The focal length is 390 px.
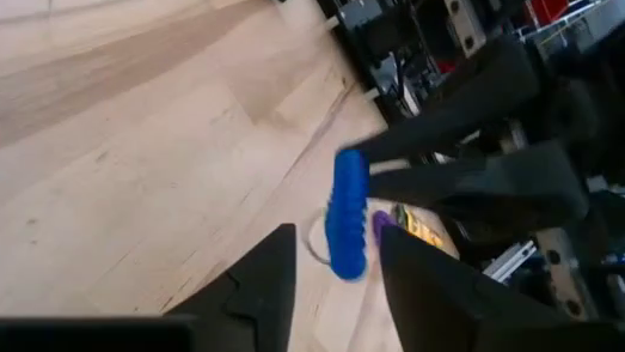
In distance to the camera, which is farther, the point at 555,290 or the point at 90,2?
the point at 90,2

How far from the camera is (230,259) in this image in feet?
0.78

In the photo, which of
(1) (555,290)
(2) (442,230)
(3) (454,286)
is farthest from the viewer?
(2) (442,230)

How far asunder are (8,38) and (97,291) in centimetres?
12.4

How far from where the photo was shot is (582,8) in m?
3.65

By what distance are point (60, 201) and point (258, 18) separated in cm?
26.1

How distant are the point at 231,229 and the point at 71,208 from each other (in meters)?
0.10

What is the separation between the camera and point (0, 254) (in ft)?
0.48

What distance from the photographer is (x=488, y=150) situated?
17.7 cm

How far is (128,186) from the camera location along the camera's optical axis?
0.20 m

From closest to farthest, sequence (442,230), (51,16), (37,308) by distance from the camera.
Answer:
(37,308), (51,16), (442,230)

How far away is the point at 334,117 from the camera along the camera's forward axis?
423 mm

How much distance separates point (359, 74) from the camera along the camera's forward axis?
527 mm

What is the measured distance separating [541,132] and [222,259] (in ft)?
0.59

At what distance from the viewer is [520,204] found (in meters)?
0.15

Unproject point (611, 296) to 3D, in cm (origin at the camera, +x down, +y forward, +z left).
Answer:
(4.9, 15.7, -12.1)

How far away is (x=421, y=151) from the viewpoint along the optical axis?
0.15 m

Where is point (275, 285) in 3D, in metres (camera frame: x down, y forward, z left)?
(0.021, 0.073, 0.007)

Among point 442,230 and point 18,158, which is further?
point 442,230

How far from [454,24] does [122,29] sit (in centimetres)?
19.0

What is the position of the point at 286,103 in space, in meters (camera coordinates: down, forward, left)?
(-0.066, 0.354, 0.024)

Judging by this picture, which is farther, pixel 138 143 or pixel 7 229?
pixel 138 143

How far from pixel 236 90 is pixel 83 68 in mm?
117
